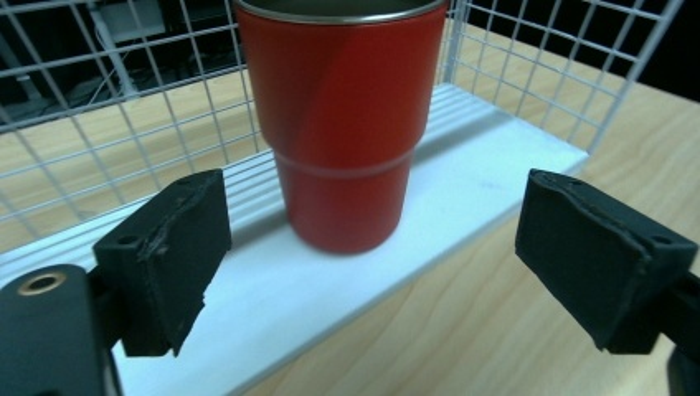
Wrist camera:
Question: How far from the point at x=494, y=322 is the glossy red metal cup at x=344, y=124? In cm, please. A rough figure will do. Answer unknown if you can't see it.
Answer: 14 centimetres

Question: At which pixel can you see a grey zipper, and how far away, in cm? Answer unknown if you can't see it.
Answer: unknown

